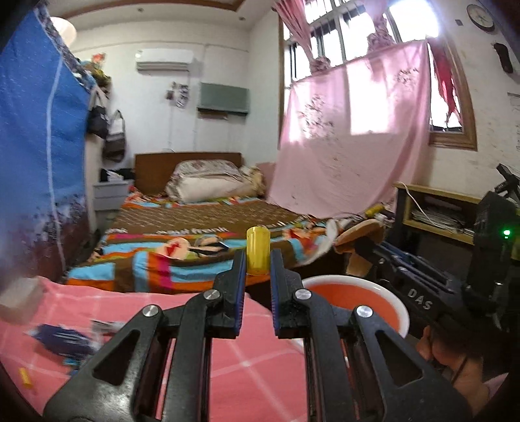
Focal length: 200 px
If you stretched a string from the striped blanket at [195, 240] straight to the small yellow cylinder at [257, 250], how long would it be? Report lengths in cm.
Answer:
I get 83.7cm.
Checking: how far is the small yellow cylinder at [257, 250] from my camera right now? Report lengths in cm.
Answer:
11.9cm, roughly.
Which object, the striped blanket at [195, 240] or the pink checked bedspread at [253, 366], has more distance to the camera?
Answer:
The striped blanket is the farther one.
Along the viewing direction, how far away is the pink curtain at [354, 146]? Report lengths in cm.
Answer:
117.2cm, roughly.
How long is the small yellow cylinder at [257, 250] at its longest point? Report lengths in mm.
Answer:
My estimate is 31mm.
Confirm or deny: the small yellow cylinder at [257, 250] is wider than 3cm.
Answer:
No.
